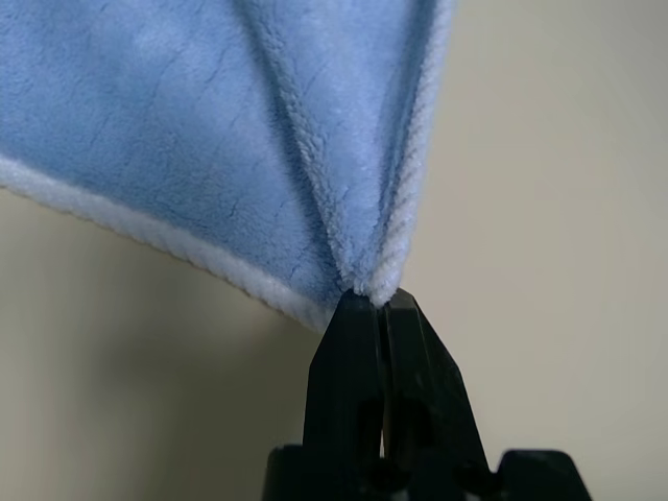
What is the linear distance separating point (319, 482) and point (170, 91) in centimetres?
12.8

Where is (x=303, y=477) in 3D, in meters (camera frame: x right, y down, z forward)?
(-0.004, 0.031, 0.056)

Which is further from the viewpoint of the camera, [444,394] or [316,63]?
[316,63]

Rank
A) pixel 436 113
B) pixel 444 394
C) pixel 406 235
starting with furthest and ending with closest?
pixel 436 113 > pixel 406 235 > pixel 444 394

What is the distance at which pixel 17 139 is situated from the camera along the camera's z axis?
131 millimetres

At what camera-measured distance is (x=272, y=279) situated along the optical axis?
12.9cm

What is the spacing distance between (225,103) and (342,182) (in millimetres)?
48

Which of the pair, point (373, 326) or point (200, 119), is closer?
point (373, 326)

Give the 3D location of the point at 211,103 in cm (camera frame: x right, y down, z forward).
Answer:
(-4.1, -5.0, 13.6)

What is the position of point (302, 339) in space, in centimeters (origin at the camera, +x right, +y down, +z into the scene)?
(-1.2, 3.1, 15.0)

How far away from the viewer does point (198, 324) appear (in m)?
0.146

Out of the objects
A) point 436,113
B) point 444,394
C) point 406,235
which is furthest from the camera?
point 436,113

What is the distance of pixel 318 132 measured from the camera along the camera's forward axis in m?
0.134

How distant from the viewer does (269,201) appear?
0.131 m

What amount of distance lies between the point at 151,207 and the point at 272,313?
5.4 centimetres

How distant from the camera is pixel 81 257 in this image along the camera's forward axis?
0.467 feet

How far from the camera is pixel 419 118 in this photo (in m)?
0.139

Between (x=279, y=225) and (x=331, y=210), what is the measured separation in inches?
0.68

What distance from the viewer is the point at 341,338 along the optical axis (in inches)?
3.49

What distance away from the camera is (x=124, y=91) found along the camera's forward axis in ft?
0.444

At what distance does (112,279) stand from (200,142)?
0.057 meters

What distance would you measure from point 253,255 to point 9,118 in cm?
9.1
